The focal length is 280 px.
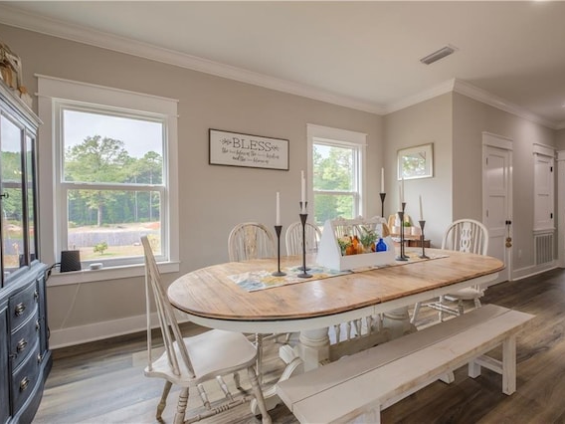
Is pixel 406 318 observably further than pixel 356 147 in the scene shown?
No

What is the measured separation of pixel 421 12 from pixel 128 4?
2162 mm

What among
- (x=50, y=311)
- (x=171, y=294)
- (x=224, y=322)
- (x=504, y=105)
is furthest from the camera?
(x=504, y=105)

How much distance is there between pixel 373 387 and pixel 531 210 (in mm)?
4974

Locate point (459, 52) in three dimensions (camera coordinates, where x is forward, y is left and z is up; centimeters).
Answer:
(263, -170, 154)

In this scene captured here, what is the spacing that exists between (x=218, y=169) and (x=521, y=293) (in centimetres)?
405

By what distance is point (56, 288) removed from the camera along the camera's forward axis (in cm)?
230

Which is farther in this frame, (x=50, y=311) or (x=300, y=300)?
(x=50, y=311)

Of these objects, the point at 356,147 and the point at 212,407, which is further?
the point at 356,147

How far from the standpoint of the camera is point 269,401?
153cm

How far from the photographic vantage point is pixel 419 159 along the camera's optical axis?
3671 mm

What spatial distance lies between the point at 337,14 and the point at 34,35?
2364 millimetres

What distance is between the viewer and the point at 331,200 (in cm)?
381

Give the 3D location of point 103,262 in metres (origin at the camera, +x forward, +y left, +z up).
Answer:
(2.52, 1.58, -0.45)

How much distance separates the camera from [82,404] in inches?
65.1

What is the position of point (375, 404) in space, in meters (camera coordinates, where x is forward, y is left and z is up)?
(1.04, -0.35, -0.72)

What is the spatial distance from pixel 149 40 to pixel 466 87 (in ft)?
11.5

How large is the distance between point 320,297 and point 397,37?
7.86 ft

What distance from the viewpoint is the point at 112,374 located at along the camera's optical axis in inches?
76.0

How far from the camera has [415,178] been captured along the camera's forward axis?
12.3ft

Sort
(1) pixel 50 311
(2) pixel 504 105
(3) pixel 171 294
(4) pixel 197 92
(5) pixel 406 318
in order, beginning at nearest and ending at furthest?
(3) pixel 171 294 < (5) pixel 406 318 < (1) pixel 50 311 < (4) pixel 197 92 < (2) pixel 504 105

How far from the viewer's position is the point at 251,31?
2.34 metres

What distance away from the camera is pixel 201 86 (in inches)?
113
